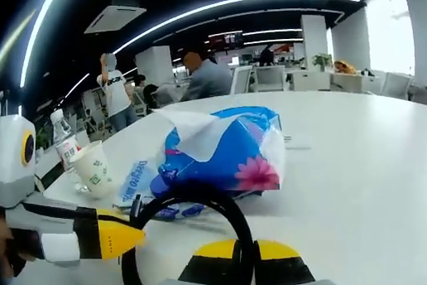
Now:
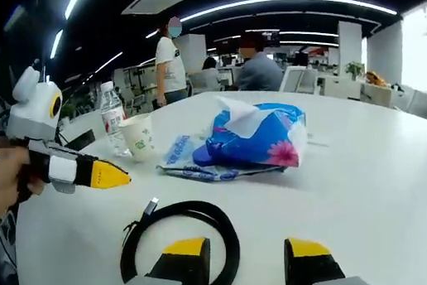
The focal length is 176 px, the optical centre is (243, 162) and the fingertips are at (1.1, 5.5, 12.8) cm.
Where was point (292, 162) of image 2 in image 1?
[270, 185]
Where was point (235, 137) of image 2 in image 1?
[191, 161]
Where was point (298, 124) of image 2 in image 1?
[271, 130]
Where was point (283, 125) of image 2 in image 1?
[251, 136]
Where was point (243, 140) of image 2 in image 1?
[201, 164]
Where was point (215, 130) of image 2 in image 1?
[168, 153]
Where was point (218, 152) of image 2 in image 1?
[175, 181]
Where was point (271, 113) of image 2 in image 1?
[234, 121]
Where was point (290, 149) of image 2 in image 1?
[265, 169]
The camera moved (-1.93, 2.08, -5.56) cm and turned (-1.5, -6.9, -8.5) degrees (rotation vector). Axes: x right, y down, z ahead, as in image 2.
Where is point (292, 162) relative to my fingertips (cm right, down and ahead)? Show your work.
Match in image 1: (270, 185)
Lens distortion: small
With the camera's turn undone = (270, 185) rotated by (1.5, 6.9, 8.5) degrees = (289, 186)
Parallax in y = 186 - 162 = 24 px
Pixels from centre = 186 - 162 = 24 px
Depth = (focal length * move down - pixels from centre * move ahead) / parallax = (176 * 2.08 - 24 * (-5.56)) / 24 = (366.08 - (-133.44)) / 24 = 499.52 / 24 = 20.8 cm
Right of the camera = (x - centre x) * depth / focal length = (292 - 243) * 20.8 / 176 = 5.8 cm
Down from the camera = (y - centre y) * depth / focal length = (162 - 162) * 20.8 / 176 = 0.0 cm
From the fingertips = (right, down, depth) - fingertips = (5.8, 0.0, 20.8) - (1.1, 5.5, 12.8) = (4.7, -5.5, 8.0) cm
Between the fingers? no
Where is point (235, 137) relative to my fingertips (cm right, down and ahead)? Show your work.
Match in image 1: (191, 161)
Lens distortion: small
With the camera's turn undone = (191, 161) rotated by (1.5, 6.9, 8.5) degrees = (214, 151)
Parallax in x = 214 - 235 = -21 px
Pixels from centre = 214 - 243 = -29 px
Depth = (focal length * move right - pixels from centre * move ahead) / parallax = (176 * (-1.93) - (-29) * (-5.56)) / (-21) = (-339.68 - 161.24) / (-21) = -500.92 / (-21) = 23.9 cm
Right of the camera = (x - centre x) * depth / focal length = (235 - 243) * 23.9 / 176 = -1.1 cm
Down from the camera = (y - centre y) * depth / focal length = (137 - 162) * 23.9 / 176 = -3.4 cm
From the fingertips = (right, down, depth) - fingertips = (-1.1, -3.4, 23.9) - (1.1, 5.5, 12.8) = (-2.2, -8.9, 11.1) cm
Between the fingers? no
